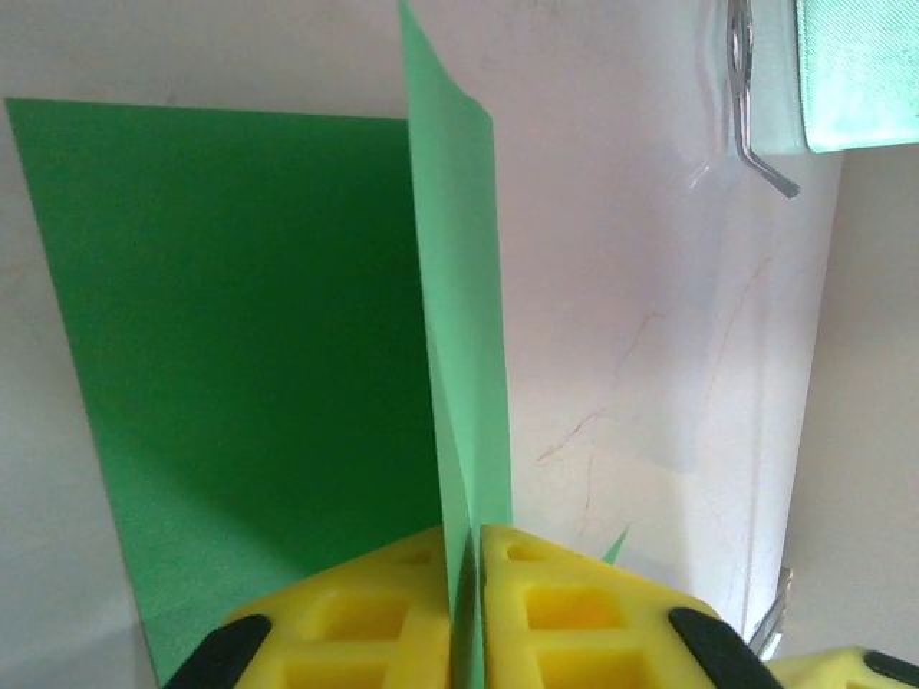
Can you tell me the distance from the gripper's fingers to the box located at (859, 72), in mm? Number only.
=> 402
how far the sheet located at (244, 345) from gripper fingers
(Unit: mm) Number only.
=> 52
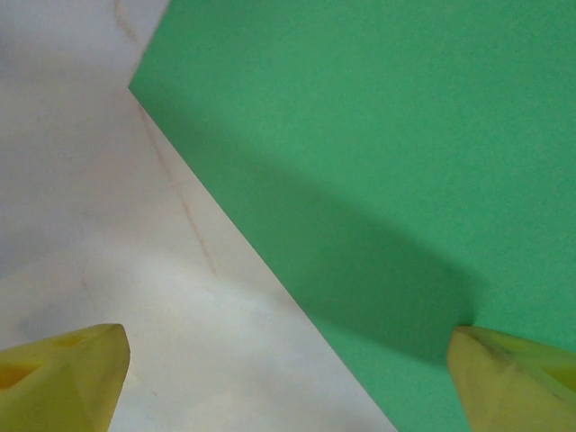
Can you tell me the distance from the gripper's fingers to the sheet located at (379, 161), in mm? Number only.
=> 52
